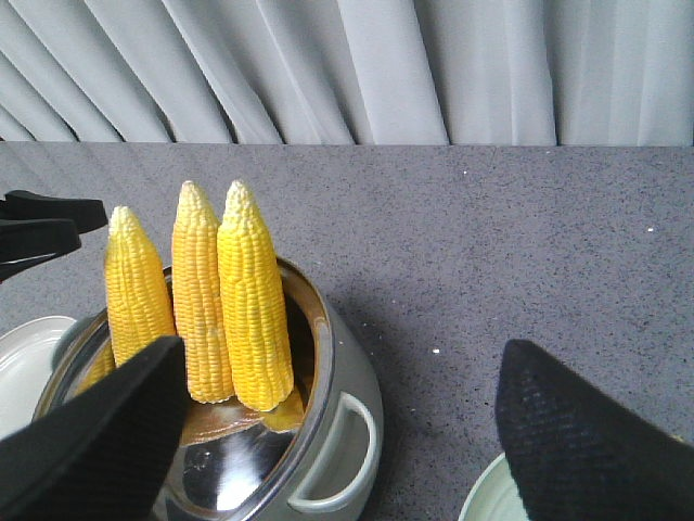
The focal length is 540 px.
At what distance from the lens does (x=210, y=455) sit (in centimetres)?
44.0

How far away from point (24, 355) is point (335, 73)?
499mm

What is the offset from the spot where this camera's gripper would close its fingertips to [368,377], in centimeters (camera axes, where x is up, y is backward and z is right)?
(-6.8, -27.2, 1.6)

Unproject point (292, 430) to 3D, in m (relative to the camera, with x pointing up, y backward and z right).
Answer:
(-0.152, -0.436, -0.044)

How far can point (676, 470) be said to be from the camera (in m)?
0.069

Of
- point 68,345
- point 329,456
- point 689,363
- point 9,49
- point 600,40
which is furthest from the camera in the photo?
point 9,49

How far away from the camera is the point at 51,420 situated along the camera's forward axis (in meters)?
0.080

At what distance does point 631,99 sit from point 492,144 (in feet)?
0.498

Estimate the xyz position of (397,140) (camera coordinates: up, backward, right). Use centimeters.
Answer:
(13.1, -68.4, 6.5)

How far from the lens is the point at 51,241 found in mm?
367

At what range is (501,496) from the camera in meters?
0.372

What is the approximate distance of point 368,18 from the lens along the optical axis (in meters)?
0.557

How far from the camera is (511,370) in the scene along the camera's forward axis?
0.110 meters

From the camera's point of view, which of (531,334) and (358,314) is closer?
(531,334)

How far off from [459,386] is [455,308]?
0.079 meters

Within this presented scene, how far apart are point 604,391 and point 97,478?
0.415m

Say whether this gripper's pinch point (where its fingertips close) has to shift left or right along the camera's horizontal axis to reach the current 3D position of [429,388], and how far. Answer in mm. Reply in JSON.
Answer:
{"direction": "right", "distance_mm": 71}

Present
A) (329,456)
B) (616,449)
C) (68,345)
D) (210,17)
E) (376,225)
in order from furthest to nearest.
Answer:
(210,17) > (376,225) > (68,345) > (329,456) > (616,449)

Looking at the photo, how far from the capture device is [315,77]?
64.7 centimetres

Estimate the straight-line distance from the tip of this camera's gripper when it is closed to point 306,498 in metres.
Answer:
0.224

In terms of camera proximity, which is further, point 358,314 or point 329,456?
point 358,314

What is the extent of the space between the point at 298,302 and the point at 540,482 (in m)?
0.311

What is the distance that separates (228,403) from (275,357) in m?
0.082

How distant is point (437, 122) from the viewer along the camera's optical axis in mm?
635

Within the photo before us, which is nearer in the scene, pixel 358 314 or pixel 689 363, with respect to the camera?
pixel 689 363

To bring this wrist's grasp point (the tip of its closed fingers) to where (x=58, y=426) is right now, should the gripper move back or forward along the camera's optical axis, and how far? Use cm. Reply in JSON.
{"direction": "back", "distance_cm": 4.2}

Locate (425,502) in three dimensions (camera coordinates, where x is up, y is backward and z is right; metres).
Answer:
(-0.193, -0.401, 0.059)
